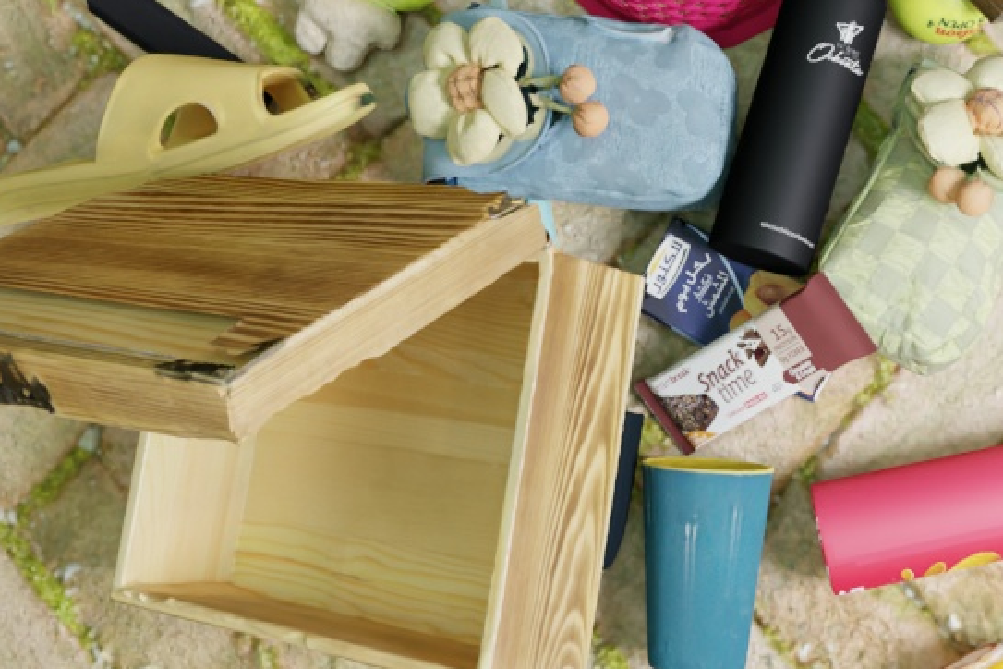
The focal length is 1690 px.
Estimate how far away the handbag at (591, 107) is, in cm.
99.4
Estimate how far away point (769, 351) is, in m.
0.984
